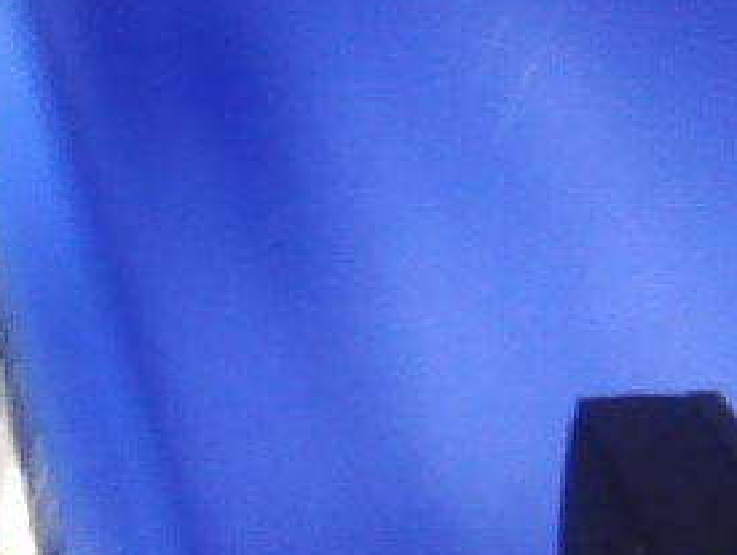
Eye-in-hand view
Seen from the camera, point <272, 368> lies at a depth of 0.394m.
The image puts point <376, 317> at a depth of 0.408m.
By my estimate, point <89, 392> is 0.200m from the camera.
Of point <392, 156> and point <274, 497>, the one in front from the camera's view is point <274, 497>.
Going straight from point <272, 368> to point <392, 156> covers 0.092m.
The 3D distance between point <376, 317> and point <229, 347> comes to 0.046m.
